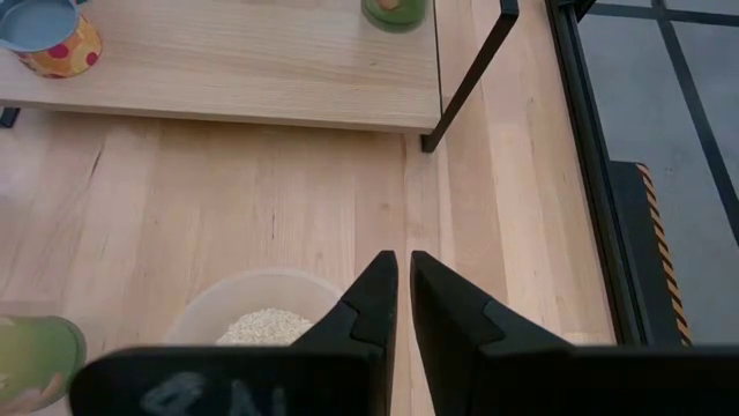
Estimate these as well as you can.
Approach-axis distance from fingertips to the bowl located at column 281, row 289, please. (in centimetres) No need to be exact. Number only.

16

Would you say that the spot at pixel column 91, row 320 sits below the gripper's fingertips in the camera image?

yes

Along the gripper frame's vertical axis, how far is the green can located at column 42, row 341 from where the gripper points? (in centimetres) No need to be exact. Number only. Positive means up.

-12

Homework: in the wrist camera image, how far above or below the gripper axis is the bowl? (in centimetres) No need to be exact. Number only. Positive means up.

-11

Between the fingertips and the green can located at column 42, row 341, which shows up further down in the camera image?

the green can located at column 42, row 341

